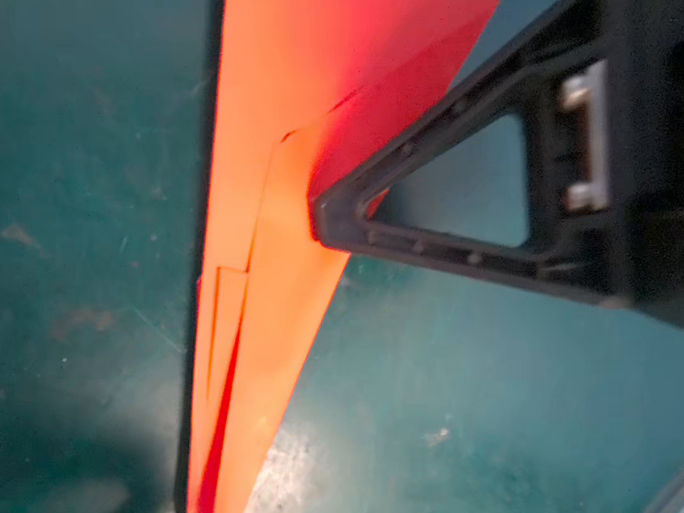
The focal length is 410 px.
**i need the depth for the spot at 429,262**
123 millimetres.

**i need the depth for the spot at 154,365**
102 millimetres.

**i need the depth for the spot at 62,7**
95 millimetres.

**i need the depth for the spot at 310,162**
136 millimetres.

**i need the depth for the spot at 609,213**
98 millimetres.

